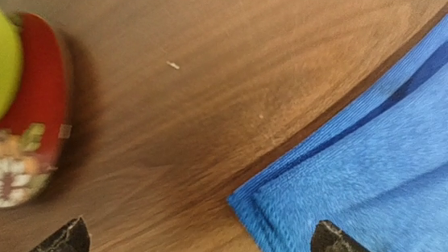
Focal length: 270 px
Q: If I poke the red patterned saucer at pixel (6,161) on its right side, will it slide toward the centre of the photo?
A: No
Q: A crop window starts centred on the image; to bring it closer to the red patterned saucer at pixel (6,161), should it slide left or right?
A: Left
